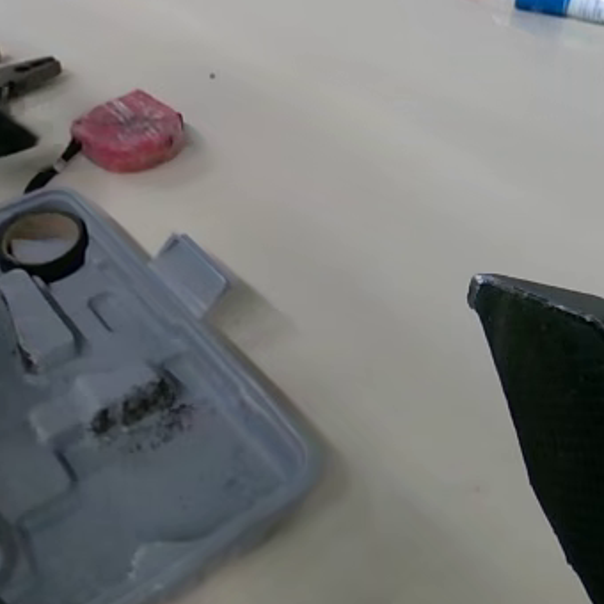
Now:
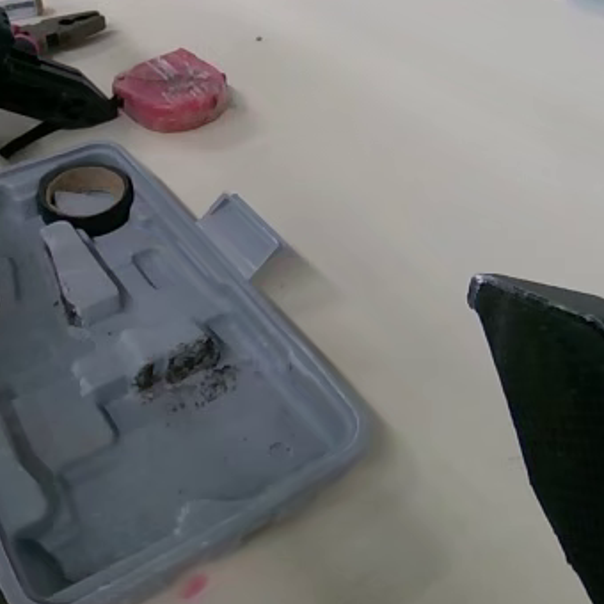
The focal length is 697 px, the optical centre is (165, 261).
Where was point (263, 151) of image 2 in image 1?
[216, 188]
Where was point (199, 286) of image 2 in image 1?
[153, 327]
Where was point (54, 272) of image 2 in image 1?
[10, 321]
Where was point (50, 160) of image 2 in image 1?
[6, 209]
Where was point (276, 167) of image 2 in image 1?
[229, 203]
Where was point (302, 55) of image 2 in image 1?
[254, 90]
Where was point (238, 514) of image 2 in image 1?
[192, 554]
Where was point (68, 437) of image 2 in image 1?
[26, 486]
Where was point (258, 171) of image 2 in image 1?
[211, 208]
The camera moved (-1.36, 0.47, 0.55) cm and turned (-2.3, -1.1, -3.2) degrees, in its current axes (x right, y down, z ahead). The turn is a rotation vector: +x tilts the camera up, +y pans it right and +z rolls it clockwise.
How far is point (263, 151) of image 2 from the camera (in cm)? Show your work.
In image 1: (216, 188)
Lens distortion: small
Corrected for the turn = (216, 188) rotated by (2.3, 1.1, 3.2) degrees = (235, 163)
Parallax in x = 235 − 263 = -28 px
Pixels from centre = 235 − 165 = 70 px
Depth = (focal length × move right − pixels from centre × move ahead) ÷ parallax = (697 × (-1.36) − 70 × 0.55) ÷ (-28) = (-947.92 − 38.5) ÷ (-28) = -986.42 ÷ (-28) = 35.2 cm
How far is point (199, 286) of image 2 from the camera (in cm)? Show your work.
In image 1: (153, 327)
Lens distortion: small
Corrected for the turn = (153, 327) rotated by (2.3, 1.1, 3.2) degrees = (164, 298)
Parallax in x = 164 − 199 = -35 px
Pixels from centre = 164 − 165 = -1 px
Depth = (focal length × move right − pixels from centre × move ahead) ÷ parallax = (697 × (-1.36) − (-1) × 0.55) ÷ (-35) = (-947.92 − (-0.55)) ÷ (-35) = -947.37 ÷ (-35) = 27.1 cm
